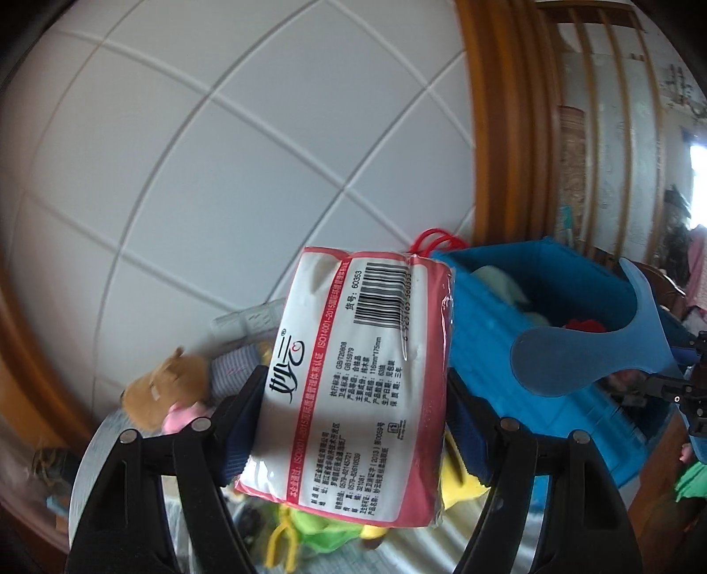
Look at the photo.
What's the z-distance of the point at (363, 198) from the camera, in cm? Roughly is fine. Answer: 76
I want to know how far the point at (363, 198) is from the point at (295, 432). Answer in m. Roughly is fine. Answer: 0.75
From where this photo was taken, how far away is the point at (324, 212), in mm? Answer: 715
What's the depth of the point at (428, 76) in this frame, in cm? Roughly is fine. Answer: 63
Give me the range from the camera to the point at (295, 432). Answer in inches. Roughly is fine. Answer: 3
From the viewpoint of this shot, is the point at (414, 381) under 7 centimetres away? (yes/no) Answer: no
